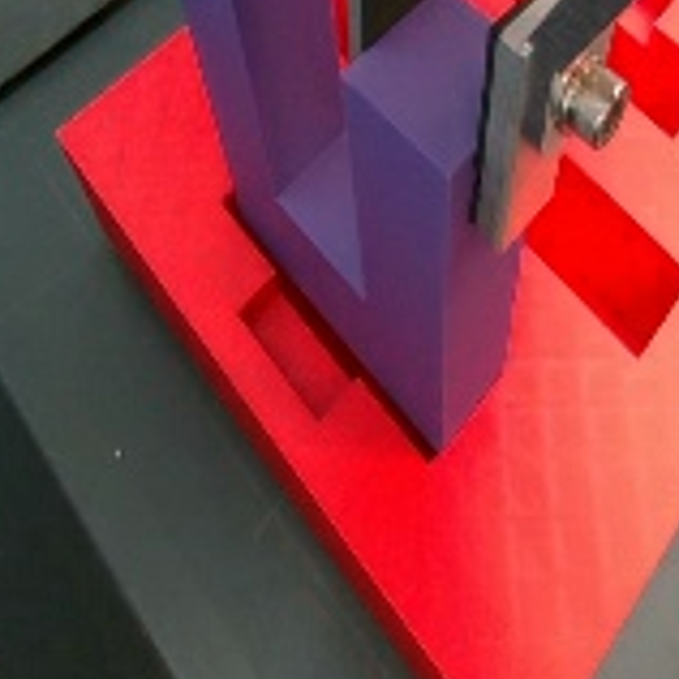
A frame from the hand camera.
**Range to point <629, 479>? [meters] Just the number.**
0.199

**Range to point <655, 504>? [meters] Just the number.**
0.196

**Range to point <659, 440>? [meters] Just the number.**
0.203

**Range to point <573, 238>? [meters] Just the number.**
0.264

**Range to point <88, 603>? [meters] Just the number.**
0.234

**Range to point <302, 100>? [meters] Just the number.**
0.203

